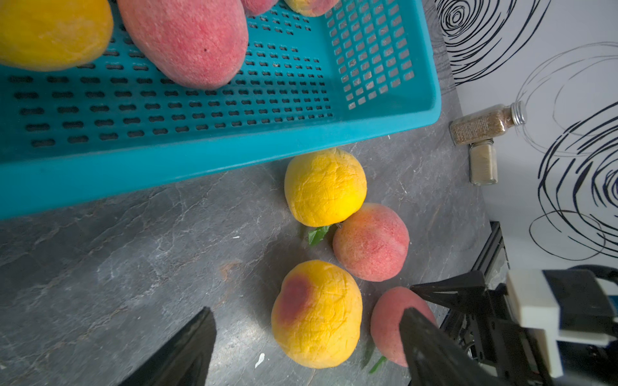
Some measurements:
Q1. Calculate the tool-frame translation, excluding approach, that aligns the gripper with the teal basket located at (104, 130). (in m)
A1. 0.137 m to the left / 0.059 m up

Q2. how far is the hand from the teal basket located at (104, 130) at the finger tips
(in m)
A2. 0.173 m

